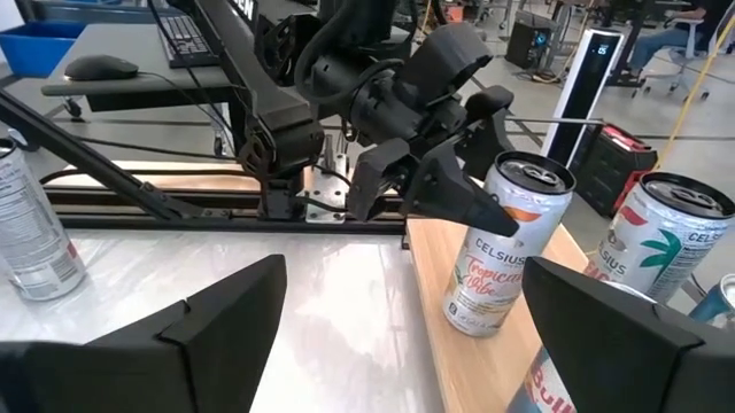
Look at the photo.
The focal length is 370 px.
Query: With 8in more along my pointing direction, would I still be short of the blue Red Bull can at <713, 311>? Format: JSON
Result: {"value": false}
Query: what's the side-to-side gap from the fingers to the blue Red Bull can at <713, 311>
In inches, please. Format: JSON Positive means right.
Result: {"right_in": 7.3}
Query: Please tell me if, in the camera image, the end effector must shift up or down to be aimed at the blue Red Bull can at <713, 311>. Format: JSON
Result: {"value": "down"}
